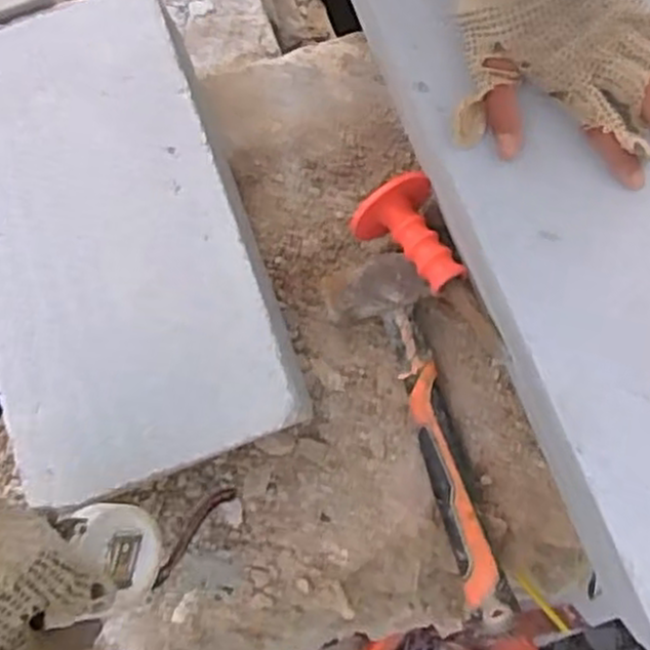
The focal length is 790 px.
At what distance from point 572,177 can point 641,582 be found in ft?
0.81

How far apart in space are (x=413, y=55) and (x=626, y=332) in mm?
227

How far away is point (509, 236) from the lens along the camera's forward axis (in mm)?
481

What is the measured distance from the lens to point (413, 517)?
688 mm

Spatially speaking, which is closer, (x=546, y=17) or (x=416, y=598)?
(x=546, y=17)

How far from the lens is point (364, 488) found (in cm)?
68.4

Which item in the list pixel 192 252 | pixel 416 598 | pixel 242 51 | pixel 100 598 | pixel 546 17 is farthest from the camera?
pixel 242 51

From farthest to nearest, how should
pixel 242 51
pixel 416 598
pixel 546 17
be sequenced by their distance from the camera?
pixel 242 51 > pixel 416 598 > pixel 546 17

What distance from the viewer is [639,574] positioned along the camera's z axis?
1.546 ft

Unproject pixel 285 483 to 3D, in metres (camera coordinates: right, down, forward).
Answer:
(-0.030, 0.129, 0.686)

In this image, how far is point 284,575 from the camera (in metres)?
0.68

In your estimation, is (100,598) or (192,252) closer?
(100,598)

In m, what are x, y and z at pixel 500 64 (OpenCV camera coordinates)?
(0.107, -0.158, 0.457)

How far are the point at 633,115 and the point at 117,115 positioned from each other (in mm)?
383

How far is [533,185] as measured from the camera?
47.8 centimetres

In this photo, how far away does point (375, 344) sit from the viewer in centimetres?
70.5

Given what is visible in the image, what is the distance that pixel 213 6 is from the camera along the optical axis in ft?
2.87

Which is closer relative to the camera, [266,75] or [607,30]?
[607,30]

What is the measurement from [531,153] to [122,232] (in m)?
0.31

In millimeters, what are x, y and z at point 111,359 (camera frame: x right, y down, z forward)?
(-151, 22, 594)

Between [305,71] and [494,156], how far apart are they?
304mm

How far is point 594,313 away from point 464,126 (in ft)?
0.46

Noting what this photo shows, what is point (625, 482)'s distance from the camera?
1.548 ft
